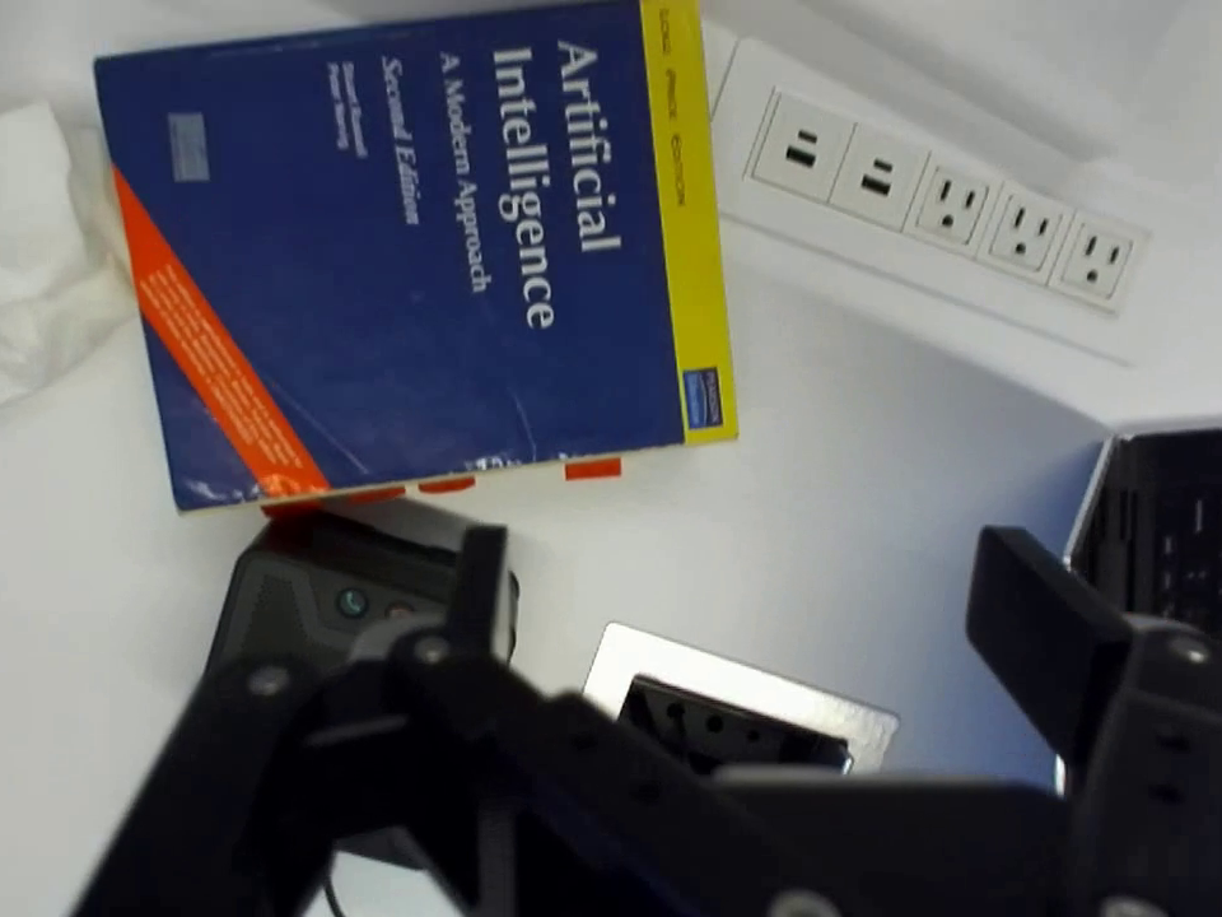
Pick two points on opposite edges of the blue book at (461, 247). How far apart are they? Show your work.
Real size ≈ 24.1 cm
Endpoints: (136, 285), (716, 218)
Apparent size = √((716 - 136)² + (285 - 218)²) = 584 px
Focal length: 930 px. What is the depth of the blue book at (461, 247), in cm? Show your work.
Distance from the camera = focal length × real size / apparent size = 930 × 24.1 / 584 = 38.4 cm
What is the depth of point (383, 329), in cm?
38.9
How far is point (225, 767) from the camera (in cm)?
9.5
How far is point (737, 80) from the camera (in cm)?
42.4
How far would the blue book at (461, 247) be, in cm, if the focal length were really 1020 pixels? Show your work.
Distance from the camera = focal length × real size / apparent size = 1020 × 24.1 / 584 = 42.1 cm
